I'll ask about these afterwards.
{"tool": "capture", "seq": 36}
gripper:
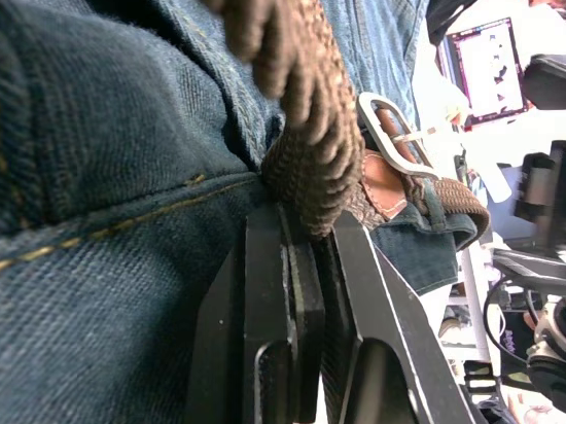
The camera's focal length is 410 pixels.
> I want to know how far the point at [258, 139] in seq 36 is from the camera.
11.5 centimeters
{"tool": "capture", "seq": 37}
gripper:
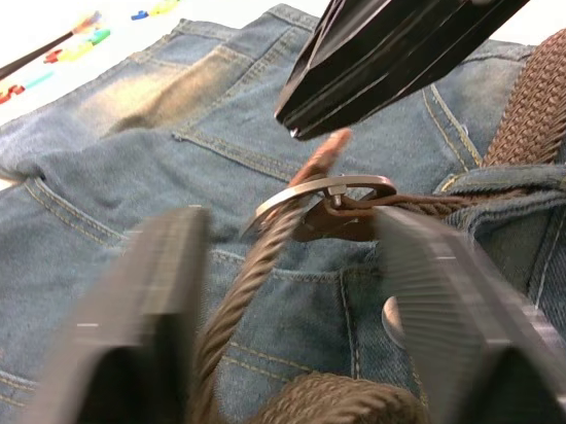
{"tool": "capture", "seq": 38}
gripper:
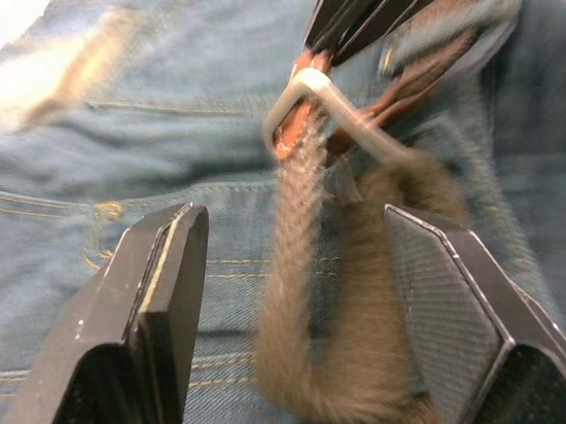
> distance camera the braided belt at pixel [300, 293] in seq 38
12.0 centimeters
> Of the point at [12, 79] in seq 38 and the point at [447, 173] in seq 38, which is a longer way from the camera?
The point at [12, 79] in seq 38
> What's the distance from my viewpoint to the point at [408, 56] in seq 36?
34.3 centimeters
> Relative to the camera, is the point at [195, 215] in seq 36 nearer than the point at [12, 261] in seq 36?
No
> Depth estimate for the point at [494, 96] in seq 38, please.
15.4 centimeters
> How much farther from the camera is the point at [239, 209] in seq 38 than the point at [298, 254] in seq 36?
9.7 centimeters
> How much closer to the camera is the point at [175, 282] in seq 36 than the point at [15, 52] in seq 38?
29.2 centimeters
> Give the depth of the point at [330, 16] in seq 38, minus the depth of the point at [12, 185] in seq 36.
6.1 centimeters
